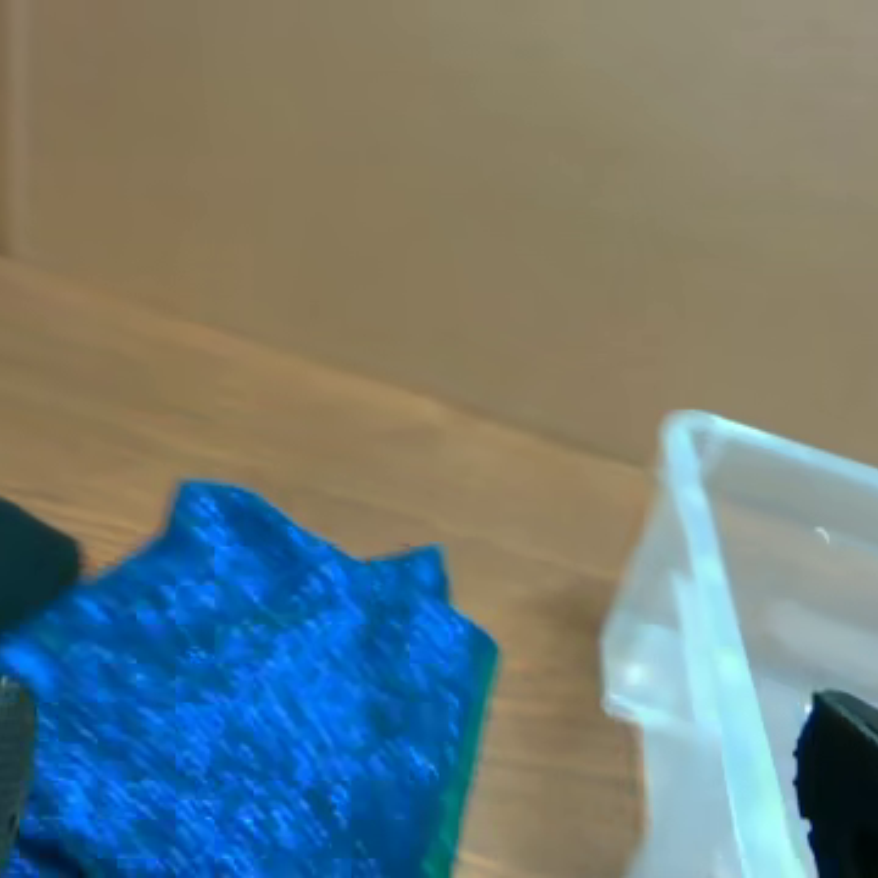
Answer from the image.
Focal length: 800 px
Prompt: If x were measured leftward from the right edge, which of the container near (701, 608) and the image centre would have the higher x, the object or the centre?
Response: the centre

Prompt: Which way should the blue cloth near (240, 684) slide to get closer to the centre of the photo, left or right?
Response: right

